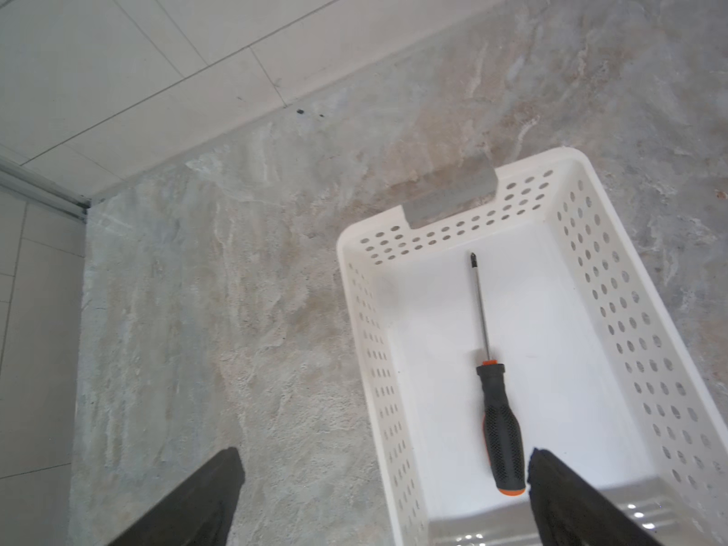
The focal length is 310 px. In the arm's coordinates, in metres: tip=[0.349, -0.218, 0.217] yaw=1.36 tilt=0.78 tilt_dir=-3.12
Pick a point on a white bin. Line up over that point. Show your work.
White bin: at (612, 402)
Spot straight below the gripper: (439, 398)
Offset right in the picture: about 0.143 m
Offset up in the picture: about -0.001 m
Picture right, in the arm's axes = (cos(yaw), sin(yaw)) = (cos(1.36), sin(1.36)) = (0.209, 0.978)
Picture up, in the arm's axes = (-sin(yaw), cos(yaw)) = (-0.978, 0.209)
Move = offset right * picture right + offset up * picture up = 0.143 * (0.209, 0.978) + (-0.001) * (-0.978, 0.209) = (0.031, 0.140) m
Target = tip + move = (0.349, -0.218) + (0.031, 0.140) = (0.380, -0.078) m
Distance to move = sqrt(0.031^2 + 0.140^2) = 0.143 m
Lined up before the move (within 0.02 m)? 0.143 >= 0.02, so no
